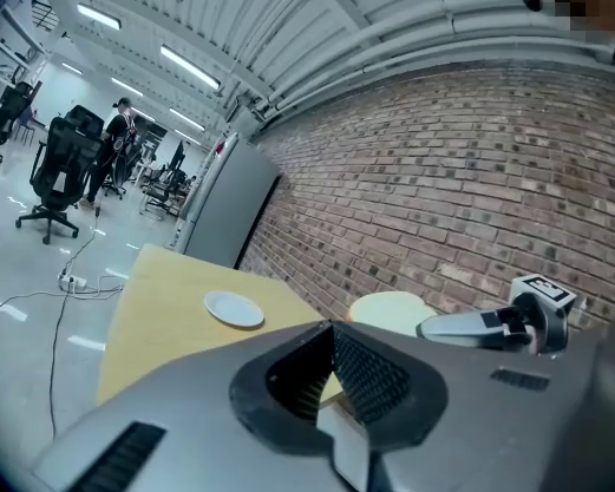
**Question:** depth check: the point at x=311, y=211 beyond the plate at pixel x=235, y=308?
**Answer:** yes

**Question:** From where this photo was taken, how far away is the point at x=446, y=282 in feet? A rough figure will do.
**Answer:** about 2 feet

**Question:** Work out which of the point at x=235, y=178 and the point at x=349, y=240 is closer to the camera.
**Answer:** the point at x=349, y=240

**Question:** depth of the point at x=332, y=175
Give it in feet. A rough figure will do.
**Answer:** about 4 feet

